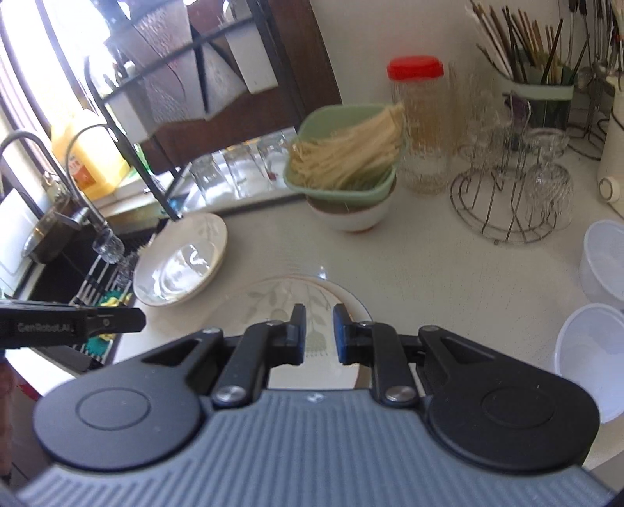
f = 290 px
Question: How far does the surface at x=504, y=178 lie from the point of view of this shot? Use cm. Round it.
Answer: 37 centimeters

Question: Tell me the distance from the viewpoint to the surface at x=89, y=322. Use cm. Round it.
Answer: 12 centimeters

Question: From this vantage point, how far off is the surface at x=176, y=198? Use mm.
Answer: 610 millimeters

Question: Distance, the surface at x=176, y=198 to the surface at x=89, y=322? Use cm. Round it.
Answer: 54 centimeters

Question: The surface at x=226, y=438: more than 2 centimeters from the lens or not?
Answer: yes

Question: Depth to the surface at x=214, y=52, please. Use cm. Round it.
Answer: 31 centimeters

